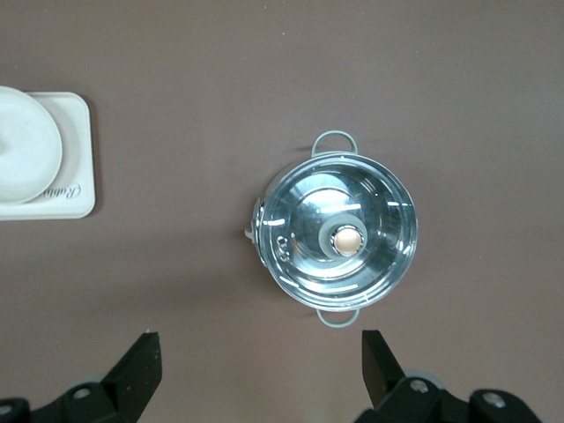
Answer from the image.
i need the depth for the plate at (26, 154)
59.7 cm
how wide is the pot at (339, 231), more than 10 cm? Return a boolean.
True
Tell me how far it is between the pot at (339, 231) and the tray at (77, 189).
47.3 cm
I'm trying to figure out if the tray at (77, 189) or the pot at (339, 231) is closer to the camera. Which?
The pot
